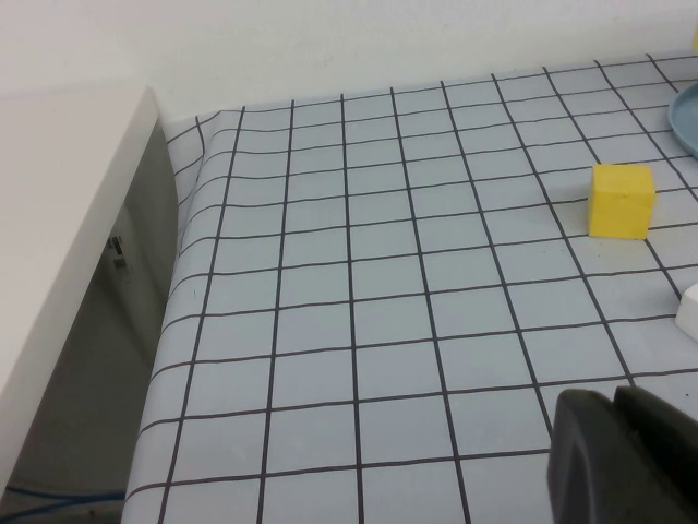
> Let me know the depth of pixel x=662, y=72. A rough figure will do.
I'd estimate 26 inches.
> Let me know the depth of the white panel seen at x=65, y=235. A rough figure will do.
I'd estimate 19 inches.
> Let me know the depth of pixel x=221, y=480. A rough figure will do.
I'd estimate 14 inches.
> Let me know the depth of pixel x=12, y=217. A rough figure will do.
I'd estimate 20 inches.
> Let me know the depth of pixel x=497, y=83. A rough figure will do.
I'd estimate 27 inches.
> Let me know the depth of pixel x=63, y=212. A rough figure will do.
I'd estimate 20 inches.
